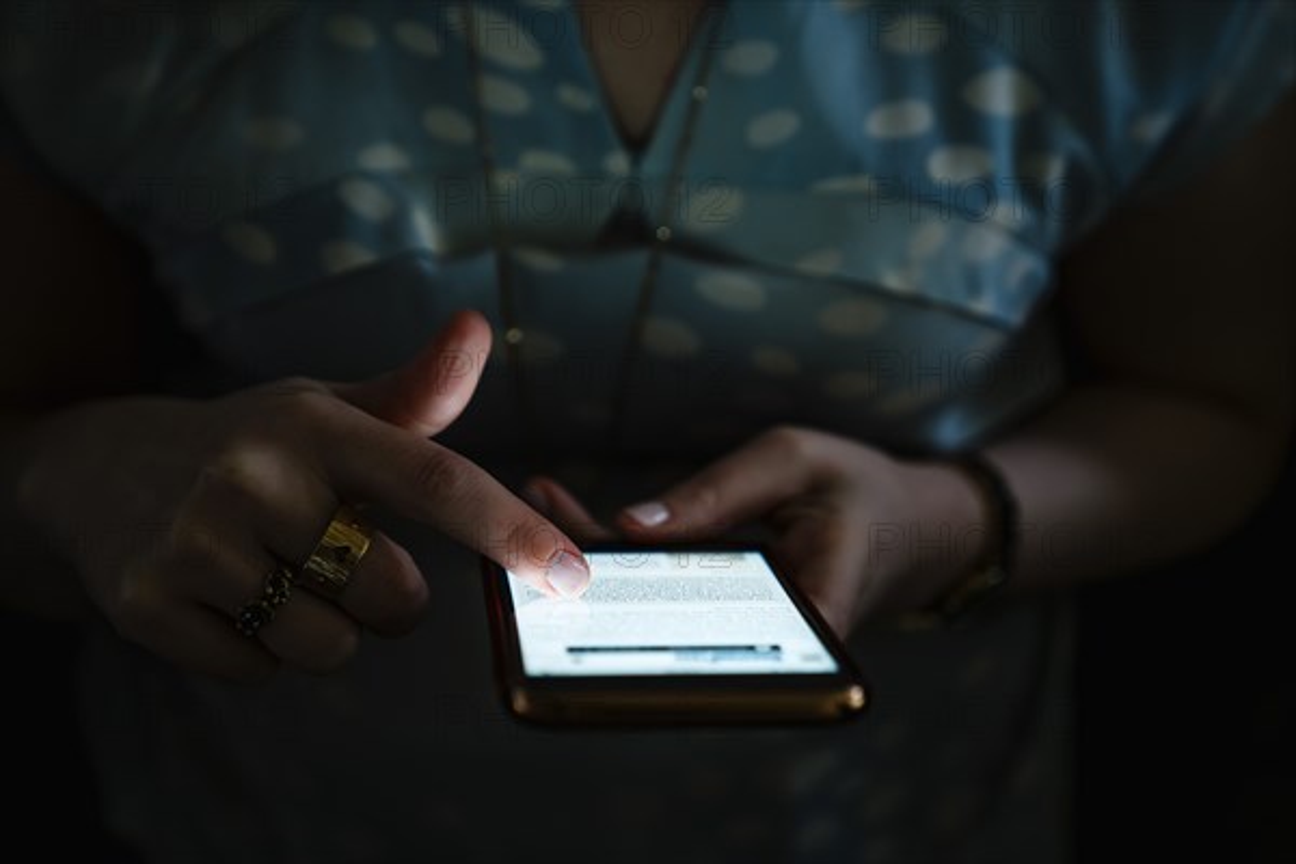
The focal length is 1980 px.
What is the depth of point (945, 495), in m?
0.505
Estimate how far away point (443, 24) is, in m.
0.463
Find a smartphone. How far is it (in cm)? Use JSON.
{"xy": [668, 644], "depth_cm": 39.0}
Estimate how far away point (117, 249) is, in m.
0.502
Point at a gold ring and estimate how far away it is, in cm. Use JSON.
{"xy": [338, 551], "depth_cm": 41.9}
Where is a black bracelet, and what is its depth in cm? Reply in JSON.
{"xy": [994, 554], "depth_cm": 51.7}
